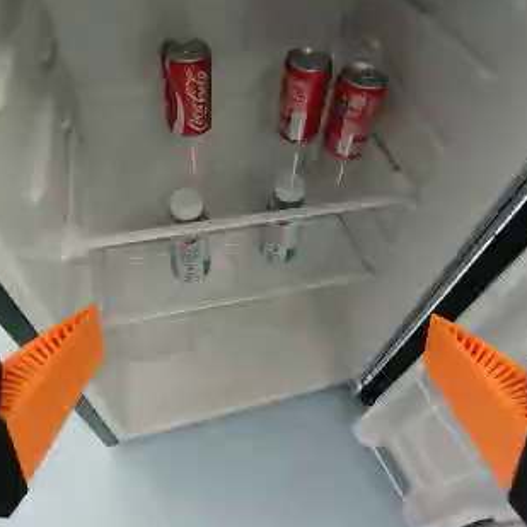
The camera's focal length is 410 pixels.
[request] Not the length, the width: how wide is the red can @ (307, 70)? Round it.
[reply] The red can @ (307, 70): about 5 centimeters.
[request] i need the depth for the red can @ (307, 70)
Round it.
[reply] About 46 centimeters from the camera.
